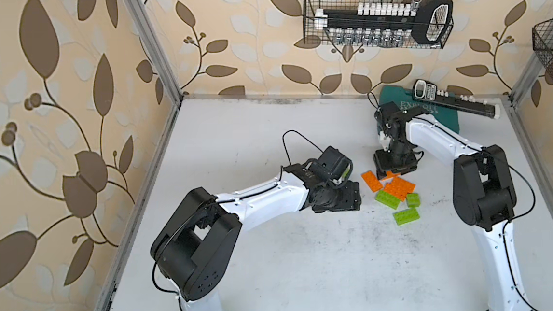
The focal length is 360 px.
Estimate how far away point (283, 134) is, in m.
0.798
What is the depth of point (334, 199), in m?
0.777
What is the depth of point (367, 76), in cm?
120.1
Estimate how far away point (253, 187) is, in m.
0.575
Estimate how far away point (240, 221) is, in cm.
49.6
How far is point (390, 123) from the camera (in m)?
0.814
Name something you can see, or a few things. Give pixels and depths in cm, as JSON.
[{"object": "socket rail on case", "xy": [422, 90], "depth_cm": 116.1}]
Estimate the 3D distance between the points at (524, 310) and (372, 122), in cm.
65.0
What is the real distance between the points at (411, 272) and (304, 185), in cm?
41.7
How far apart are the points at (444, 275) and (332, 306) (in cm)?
28.2
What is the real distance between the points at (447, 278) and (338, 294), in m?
0.263
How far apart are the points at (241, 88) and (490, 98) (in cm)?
86.5
